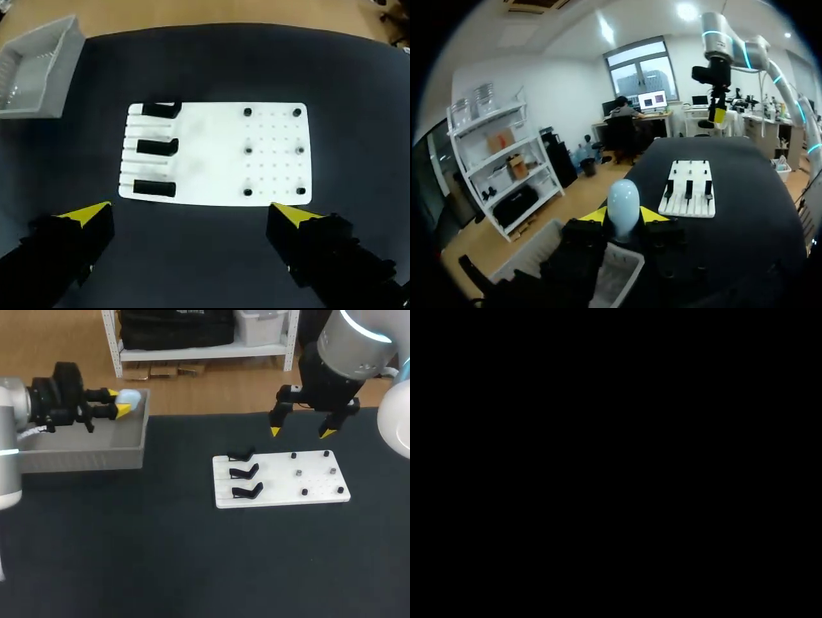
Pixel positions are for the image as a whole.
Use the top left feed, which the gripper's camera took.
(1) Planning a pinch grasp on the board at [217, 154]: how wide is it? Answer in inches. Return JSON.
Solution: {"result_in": 6.2}
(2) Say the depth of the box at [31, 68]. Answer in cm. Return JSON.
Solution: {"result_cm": 46.0}
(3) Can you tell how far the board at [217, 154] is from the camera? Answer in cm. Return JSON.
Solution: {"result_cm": 31.5}
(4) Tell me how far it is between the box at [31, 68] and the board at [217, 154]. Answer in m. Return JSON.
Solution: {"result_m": 0.574}
